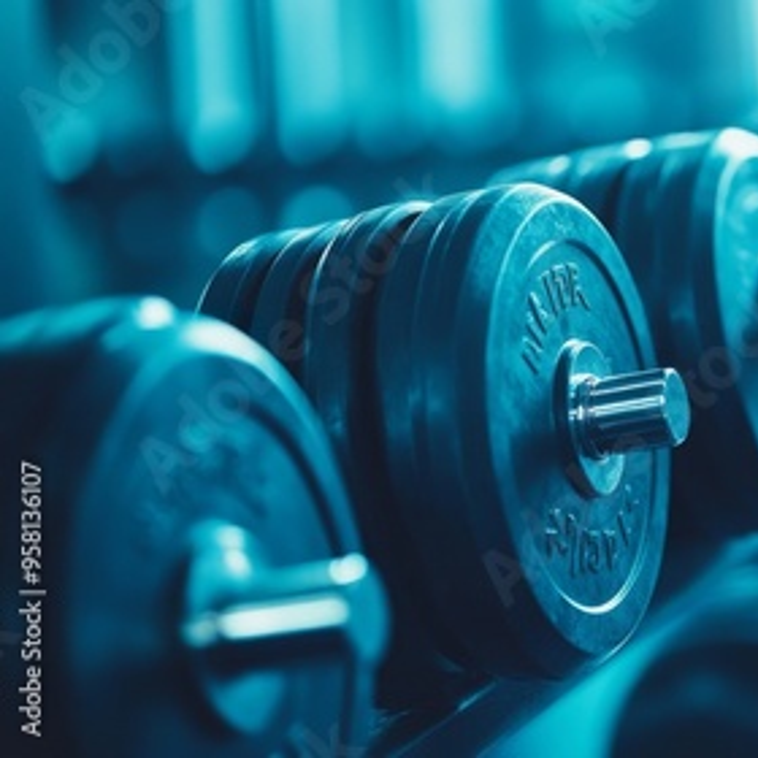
Measured from the camera, the black weight plate at column 510, row 439 is 86.1 cm away.
At its longest, the black weight plate at column 510, row 439 measures roughly 19.5 cm.
